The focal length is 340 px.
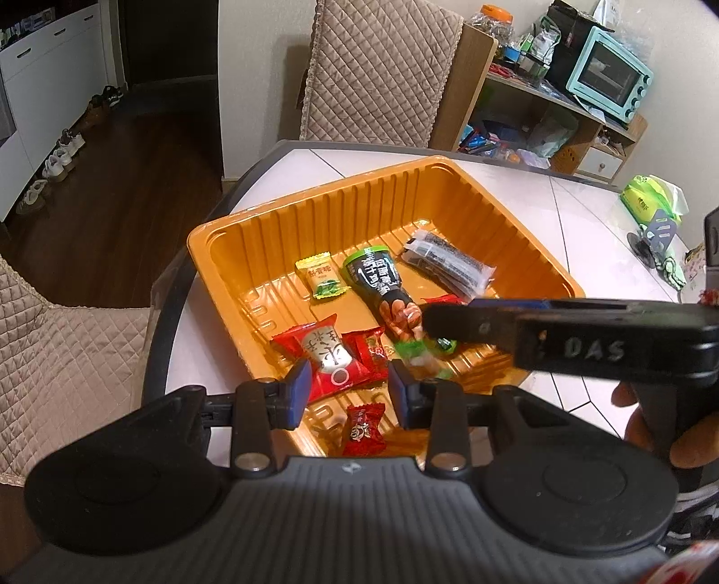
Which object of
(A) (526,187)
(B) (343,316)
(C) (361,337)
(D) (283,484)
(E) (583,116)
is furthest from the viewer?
(E) (583,116)

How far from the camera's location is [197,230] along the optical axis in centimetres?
22.3

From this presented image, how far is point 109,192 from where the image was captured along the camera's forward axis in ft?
4.27

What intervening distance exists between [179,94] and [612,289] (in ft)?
8.74

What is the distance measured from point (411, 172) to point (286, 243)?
0.14m

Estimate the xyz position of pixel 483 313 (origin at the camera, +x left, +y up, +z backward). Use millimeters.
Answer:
(-62, -14, -148)

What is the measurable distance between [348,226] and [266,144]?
1.16 metres

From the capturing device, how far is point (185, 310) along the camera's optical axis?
25.8 cm

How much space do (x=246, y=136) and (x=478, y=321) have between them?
1.34 m

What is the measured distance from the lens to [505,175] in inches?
19.00

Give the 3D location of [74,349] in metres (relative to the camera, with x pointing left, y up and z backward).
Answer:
(0.559, -0.131, -0.497)

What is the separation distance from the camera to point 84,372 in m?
0.48

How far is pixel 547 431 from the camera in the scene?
0.06 meters

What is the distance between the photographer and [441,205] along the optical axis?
0.35 metres

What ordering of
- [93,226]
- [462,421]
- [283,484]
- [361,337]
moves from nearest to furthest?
[283,484] → [462,421] → [361,337] → [93,226]

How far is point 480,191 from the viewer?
31.3cm

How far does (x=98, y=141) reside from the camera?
155.0 cm

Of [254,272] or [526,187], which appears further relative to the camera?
[526,187]

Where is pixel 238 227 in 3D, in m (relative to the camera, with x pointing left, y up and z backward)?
(0.084, 0.042, -0.238)

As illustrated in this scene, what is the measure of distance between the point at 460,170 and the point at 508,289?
0.13 metres

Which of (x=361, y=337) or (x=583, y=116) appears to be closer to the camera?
(x=361, y=337)

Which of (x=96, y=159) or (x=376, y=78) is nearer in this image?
(x=376, y=78)

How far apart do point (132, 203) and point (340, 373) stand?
1517 millimetres
